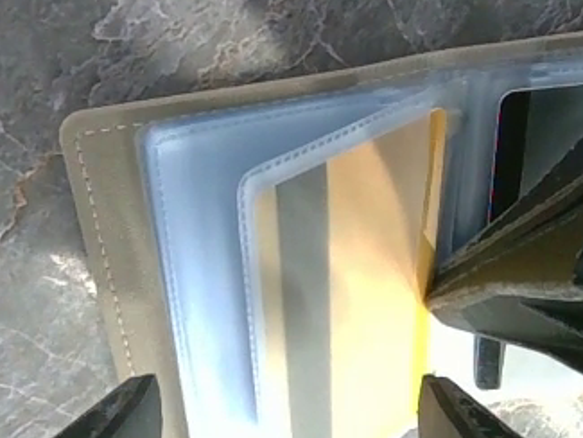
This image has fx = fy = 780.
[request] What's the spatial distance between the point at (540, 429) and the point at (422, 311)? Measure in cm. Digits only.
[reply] 7.9
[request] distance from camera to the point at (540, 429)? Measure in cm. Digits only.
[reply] 23.3
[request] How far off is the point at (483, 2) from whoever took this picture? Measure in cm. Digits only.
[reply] 16.6
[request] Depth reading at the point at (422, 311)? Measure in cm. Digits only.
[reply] 18.5
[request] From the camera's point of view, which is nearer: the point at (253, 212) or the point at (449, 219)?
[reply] point at (253, 212)
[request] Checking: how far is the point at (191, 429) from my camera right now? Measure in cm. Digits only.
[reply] 19.0
